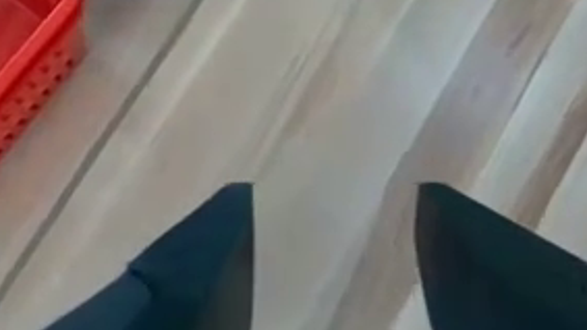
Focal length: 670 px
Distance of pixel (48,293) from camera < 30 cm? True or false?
false
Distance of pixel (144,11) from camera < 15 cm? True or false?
false
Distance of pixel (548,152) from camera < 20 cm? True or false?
false
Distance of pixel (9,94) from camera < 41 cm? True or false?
true
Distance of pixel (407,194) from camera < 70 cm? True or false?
true
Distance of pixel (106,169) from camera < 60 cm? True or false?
true
